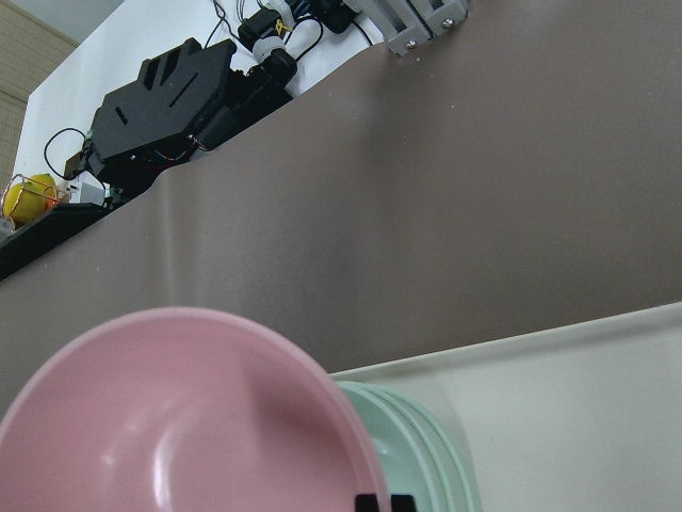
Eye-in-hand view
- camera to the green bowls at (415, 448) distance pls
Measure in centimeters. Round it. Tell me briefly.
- Estimated at 23 cm.
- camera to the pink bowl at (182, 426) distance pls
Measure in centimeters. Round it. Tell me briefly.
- Estimated at 20 cm.
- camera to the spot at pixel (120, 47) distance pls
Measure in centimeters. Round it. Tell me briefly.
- Estimated at 110 cm.
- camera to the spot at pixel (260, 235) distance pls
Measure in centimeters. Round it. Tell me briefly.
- Estimated at 47 cm.
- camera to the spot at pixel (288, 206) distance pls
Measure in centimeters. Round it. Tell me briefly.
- Estimated at 46 cm.
